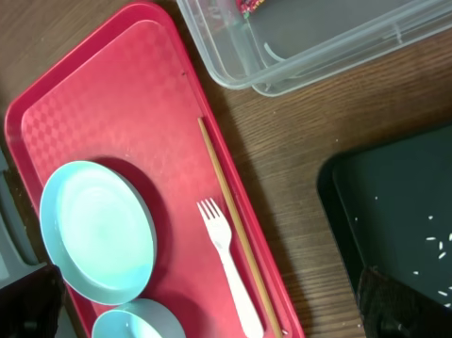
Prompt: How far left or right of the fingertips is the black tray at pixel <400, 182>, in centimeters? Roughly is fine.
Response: 15 centimeters right.

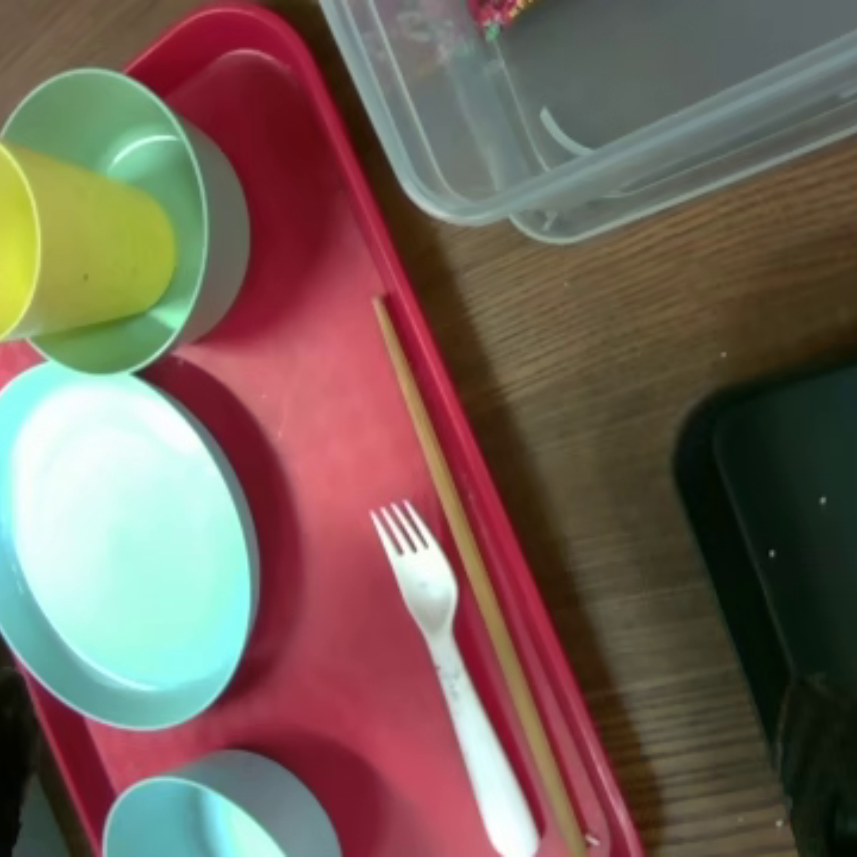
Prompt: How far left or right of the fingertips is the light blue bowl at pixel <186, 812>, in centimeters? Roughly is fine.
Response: 11 centimeters left.

